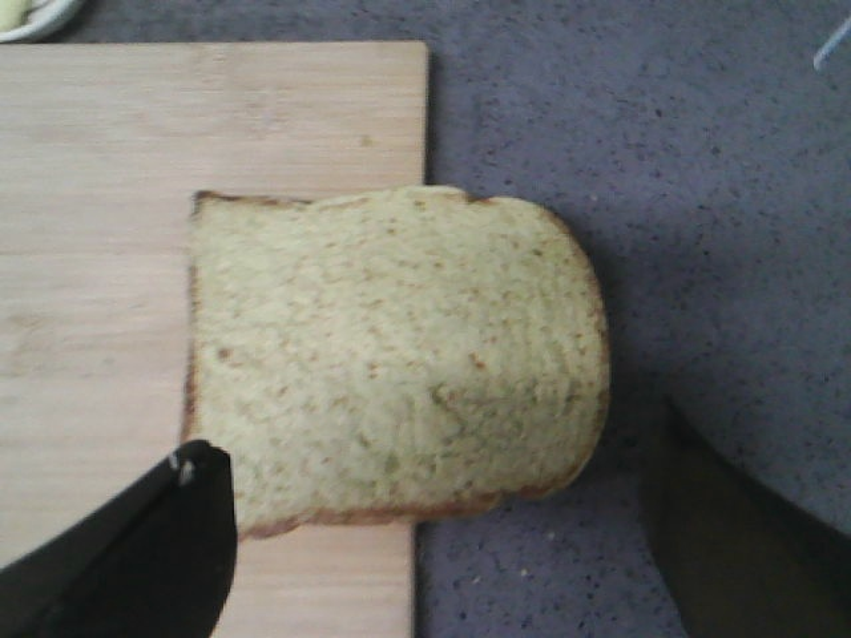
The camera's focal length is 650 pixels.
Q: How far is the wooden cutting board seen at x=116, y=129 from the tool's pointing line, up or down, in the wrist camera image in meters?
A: 0.044 metres up
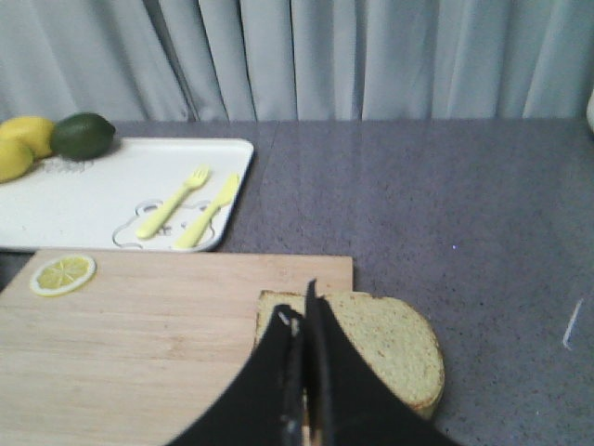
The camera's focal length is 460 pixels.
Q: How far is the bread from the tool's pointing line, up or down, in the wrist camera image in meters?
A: 0.144 metres down
